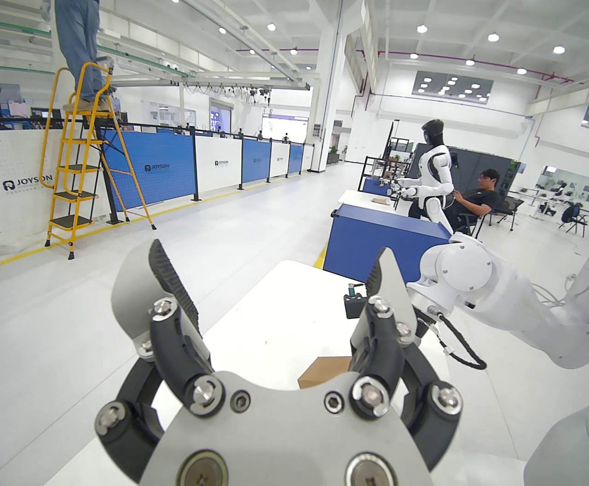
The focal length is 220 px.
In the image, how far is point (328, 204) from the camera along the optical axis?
4646 millimetres

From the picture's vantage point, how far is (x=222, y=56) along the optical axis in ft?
20.42

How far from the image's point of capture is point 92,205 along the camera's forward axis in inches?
78.41

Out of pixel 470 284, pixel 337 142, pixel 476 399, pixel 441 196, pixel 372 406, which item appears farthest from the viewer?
pixel 337 142

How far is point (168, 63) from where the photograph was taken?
5732 mm

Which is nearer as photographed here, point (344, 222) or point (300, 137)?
point (344, 222)

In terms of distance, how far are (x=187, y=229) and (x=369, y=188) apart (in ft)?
8.19

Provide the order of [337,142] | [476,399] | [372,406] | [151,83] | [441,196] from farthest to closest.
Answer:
[337,142]
[151,83]
[441,196]
[476,399]
[372,406]

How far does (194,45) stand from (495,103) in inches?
329.33

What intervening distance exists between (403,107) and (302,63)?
3400 millimetres

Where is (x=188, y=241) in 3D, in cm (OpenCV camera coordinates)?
(-109.1, -8.2, 244.0)

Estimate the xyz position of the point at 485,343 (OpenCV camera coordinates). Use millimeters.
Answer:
(1478, 697, 1541)

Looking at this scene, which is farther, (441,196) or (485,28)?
(485,28)

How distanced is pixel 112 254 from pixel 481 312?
2.60 meters

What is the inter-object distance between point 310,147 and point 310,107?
1.16 meters

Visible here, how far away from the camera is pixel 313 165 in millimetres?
7129

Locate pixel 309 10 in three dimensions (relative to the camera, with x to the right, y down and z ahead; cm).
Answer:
(50.0, -528.8, 451.9)

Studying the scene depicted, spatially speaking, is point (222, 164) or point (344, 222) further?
point (222, 164)

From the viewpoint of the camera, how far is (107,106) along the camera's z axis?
6.113 feet

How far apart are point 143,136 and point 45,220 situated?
1451 millimetres

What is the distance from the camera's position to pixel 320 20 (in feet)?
15.10

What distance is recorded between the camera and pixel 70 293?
1510 mm

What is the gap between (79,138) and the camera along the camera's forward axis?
1.95 m
